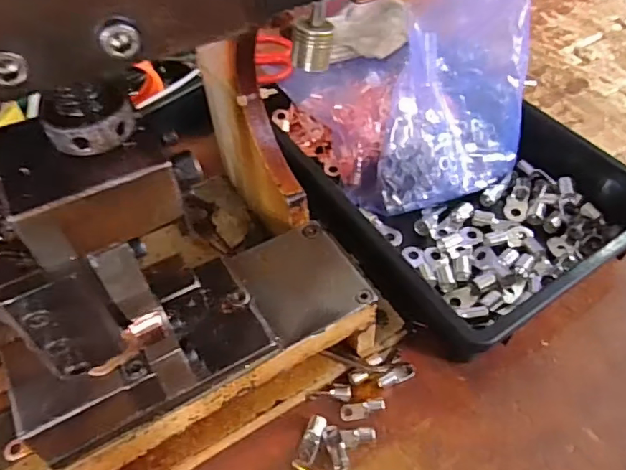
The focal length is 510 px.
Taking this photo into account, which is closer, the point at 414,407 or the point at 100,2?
the point at 100,2

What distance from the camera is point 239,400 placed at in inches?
14.82

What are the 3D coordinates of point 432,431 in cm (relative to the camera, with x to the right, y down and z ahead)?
(8.8, 14.2, 37.1)

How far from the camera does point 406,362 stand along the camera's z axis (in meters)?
0.407

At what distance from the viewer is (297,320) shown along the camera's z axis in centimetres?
34.1

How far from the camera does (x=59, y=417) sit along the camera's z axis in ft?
0.867

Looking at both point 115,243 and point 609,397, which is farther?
point 609,397

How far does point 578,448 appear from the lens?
356 millimetres

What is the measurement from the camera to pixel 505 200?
507 millimetres

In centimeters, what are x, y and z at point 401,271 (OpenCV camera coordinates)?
(7.0, 2.8, 39.5)

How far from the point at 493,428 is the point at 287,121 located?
37.2cm

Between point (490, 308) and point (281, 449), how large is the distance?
19.8 centimetres

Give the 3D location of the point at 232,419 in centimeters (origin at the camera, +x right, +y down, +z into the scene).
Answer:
(-5.4, 12.8, 37.0)

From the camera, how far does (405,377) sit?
0.393m

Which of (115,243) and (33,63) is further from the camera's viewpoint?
(115,243)

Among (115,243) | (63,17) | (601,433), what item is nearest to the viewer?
(63,17)

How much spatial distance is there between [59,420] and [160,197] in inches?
5.40

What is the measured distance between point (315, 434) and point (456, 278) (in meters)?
0.176

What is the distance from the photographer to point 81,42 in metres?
0.159

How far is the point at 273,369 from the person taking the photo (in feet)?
1.091

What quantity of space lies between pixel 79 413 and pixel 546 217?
409 mm

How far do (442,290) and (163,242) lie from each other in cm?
25.3

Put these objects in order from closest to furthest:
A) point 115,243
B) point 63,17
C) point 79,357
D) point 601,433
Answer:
point 63,17
point 115,243
point 79,357
point 601,433
